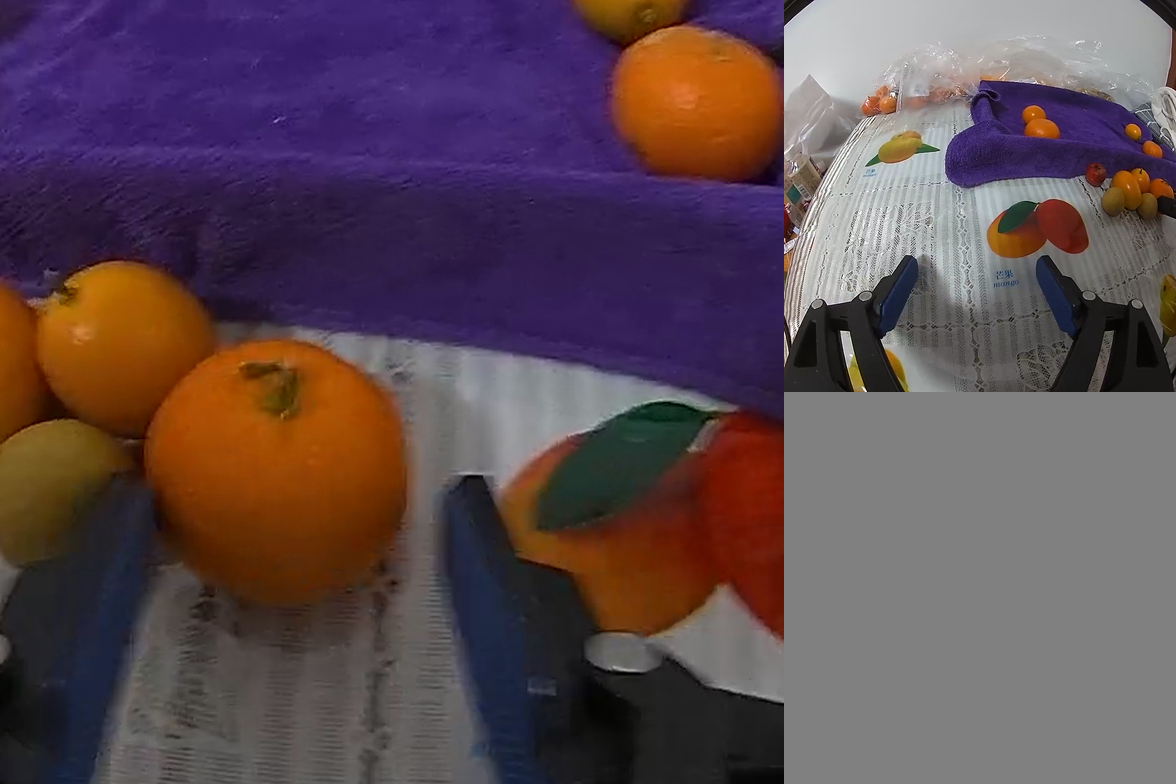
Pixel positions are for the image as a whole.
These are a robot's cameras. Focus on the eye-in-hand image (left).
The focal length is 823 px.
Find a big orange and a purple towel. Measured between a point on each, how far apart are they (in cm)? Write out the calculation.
Big orange: at (274, 466), depth ≈ 11.4 cm
Purple towel: at (321, 127), depth ≈ 19.7 cm
Gap in the image plane ≈ 6.5 cm
Depth gap = 19.7 - 11.4 = 8.3 cm
Total distance = √(gap in the image plane² + depth gap²) = √(6.5² + 8.3²) = 10.5 cm
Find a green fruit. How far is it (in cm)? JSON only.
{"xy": [48, 489], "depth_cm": 12.7}
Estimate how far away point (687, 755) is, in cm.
6.1
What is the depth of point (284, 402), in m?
0.118
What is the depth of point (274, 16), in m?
0.229
